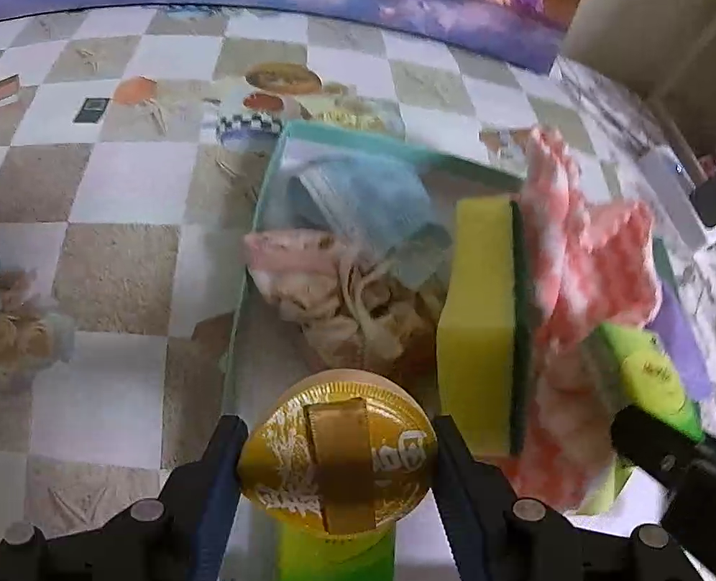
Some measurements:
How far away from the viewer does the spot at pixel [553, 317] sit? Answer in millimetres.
209 millimetres
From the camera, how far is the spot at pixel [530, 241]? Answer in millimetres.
200 millimetres
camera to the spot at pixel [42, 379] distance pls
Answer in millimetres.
165 millimetres
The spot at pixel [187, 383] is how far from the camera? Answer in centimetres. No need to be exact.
19 centimetres
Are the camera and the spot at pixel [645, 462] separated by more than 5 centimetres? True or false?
true
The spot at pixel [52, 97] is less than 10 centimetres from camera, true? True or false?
false
